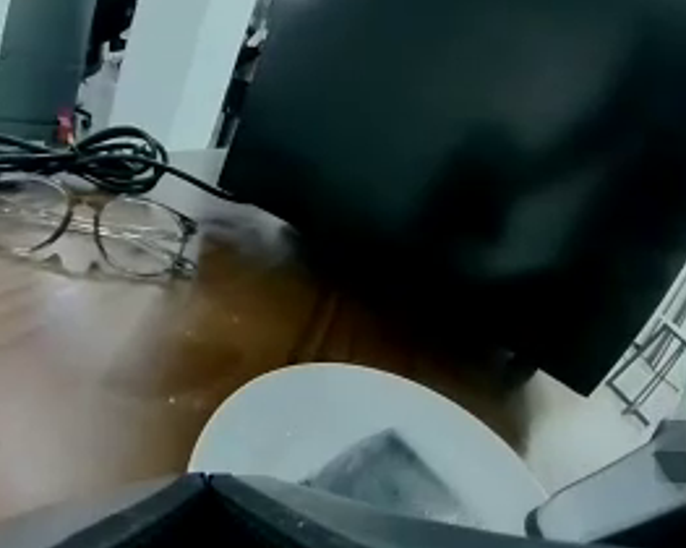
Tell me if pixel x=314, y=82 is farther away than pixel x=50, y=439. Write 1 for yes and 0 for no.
1
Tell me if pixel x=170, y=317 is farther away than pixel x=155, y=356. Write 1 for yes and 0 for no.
1
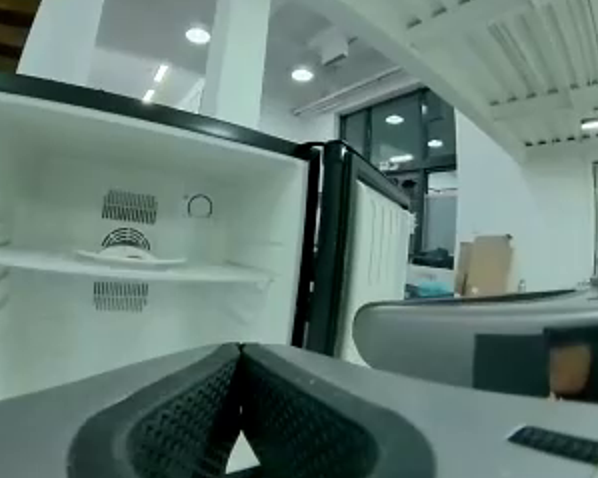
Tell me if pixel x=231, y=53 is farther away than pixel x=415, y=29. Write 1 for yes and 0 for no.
0
